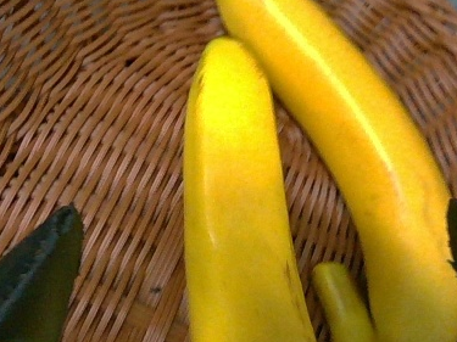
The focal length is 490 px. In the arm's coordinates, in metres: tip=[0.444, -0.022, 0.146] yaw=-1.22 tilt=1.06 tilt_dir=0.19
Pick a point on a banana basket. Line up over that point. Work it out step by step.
Banana basket: at (21, 91)
Going straight down, the gripper lands at: (151, 295)
Gap right in the picture ≈ -0.063 m
Gap up in the picture ≈ 0.073 m
Picture right, in the arm's axes = (cos(yaw), sin(yaw)) = (cos(-1.22), sin(-1.22)) = (0.344, -0.939)
Picture up, in the arm's axes = (-sin(yaw), cos(yaw)) = (0.939, 0.344)
Move = gap right * picture right + gap up * picture up = -0.063 * (0.344, -0.939) + 0.073 * (0.939, 0.344) = (0.047, 0.084) m
New position = tip + move = (0.444, -0.022) + (0.047, 0.084) = (0.491, 0.062) m
Distance to move = sqrt(0.047^2 + 0.084^2) = 0.096 m
Already lined up (within 0.02 m)? 0.096 >= 0.02, so no
